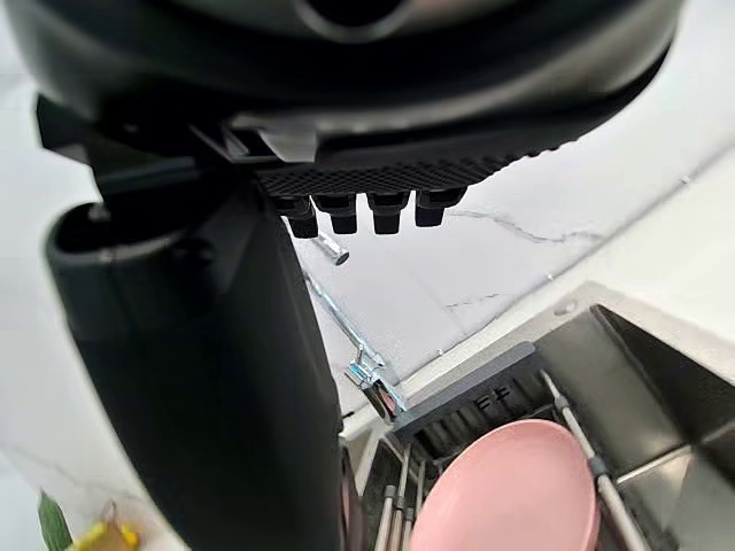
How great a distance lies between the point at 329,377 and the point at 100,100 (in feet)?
0.21

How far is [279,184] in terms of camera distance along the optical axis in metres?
0.07

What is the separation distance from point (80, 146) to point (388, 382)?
1.604ft

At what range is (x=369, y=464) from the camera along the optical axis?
17.48 inches

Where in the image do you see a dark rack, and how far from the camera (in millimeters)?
(472,390), 421 millimeters

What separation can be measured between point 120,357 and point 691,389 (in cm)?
35.9

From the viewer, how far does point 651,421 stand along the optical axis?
35.6 centimetres

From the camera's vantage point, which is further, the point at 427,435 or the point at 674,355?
the point at 427,435

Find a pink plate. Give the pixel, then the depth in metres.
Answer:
(507,494), 0.316 metres

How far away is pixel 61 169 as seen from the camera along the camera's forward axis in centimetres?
62.2

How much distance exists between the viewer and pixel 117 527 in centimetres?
76.7

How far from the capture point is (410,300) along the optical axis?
605mm

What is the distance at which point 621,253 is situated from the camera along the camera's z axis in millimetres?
479

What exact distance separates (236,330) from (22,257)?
94.6 cm

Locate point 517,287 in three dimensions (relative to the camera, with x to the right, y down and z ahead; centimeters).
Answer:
(23.7, 1.0, 56.2)

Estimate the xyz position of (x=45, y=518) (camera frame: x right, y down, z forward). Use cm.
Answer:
(-84.9, 61.6, 87.1)

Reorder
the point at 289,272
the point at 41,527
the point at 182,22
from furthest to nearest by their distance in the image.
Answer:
1. the point at 41,527
2. the point at 289,272
3. the point at 182,22

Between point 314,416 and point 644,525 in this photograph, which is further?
point 644,525

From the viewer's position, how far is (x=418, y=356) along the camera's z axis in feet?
2.04
